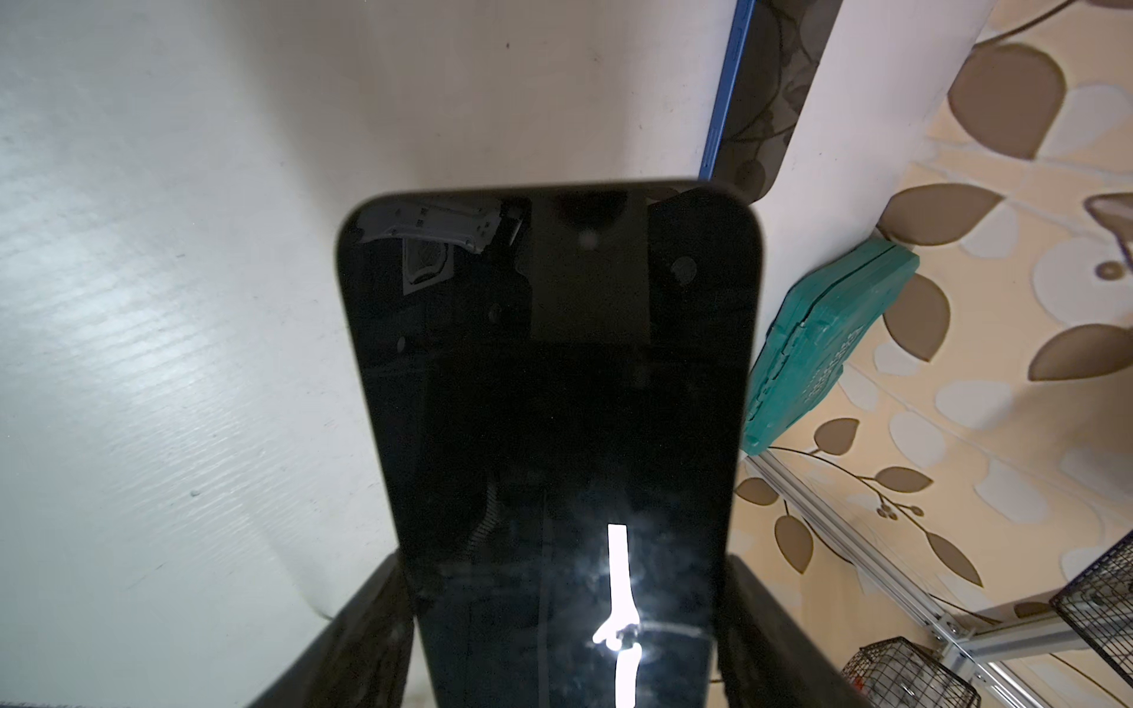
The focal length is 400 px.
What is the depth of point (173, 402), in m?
0.128
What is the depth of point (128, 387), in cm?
11.8
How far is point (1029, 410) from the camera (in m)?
0.444
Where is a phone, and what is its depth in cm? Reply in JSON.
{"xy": [552, 313], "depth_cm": 7.2}
